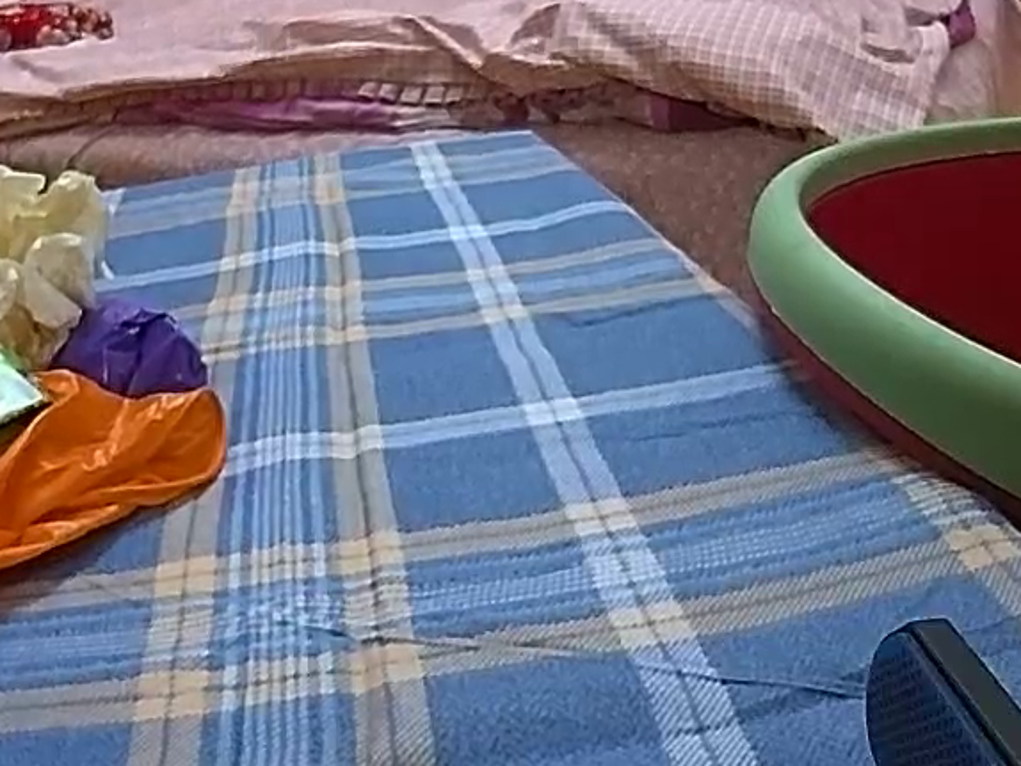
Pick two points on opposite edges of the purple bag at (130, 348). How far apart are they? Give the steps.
Actual size ≈ 3.7 cm
Edges: (79, 325), (205, 383)
Apparent size = √((205 − 79)² + (383 − 325)²) = 139 px
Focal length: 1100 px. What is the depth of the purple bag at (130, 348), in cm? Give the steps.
Depth = focal length × actual size ÷ apparent size = 1100 × 3.7 ÷ 139 = 29.3 cm
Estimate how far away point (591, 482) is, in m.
0.231
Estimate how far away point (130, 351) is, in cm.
27.6
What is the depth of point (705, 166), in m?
0.856
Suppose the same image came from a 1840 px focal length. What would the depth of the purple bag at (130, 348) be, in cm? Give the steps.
Depth = focal length × actual size ÷ apparent size = 1840 × 3.7 ÷ 139 = 49.0 cm
